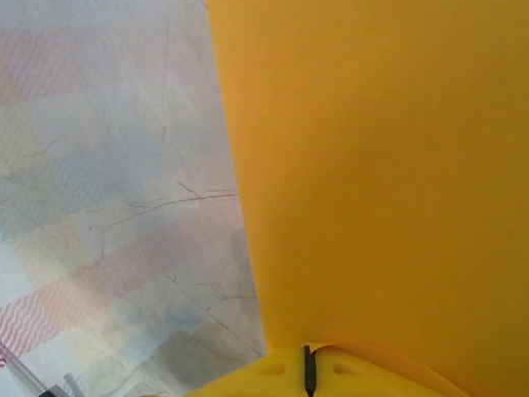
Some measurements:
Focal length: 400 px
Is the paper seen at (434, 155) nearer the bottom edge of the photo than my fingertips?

No.

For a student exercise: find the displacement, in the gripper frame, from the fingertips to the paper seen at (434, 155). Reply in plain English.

The paper seen at (434, 155) is 0.017 m to the right, 0.056 m up and 0.014 m back.

